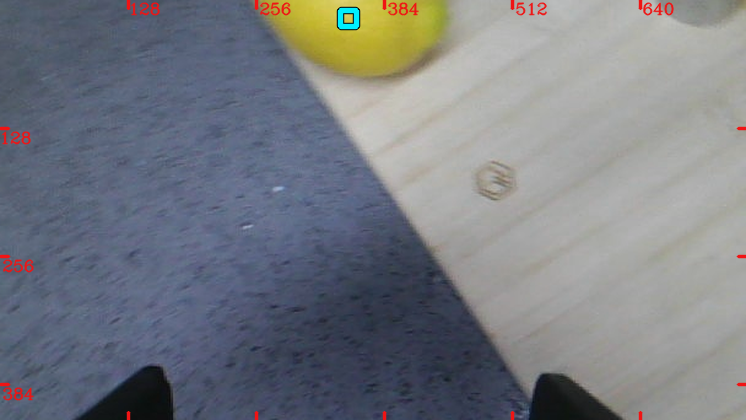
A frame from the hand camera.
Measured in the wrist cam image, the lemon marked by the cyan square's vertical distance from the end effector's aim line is 0.07 m up.
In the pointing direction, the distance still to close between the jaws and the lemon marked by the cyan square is 0.14 m.
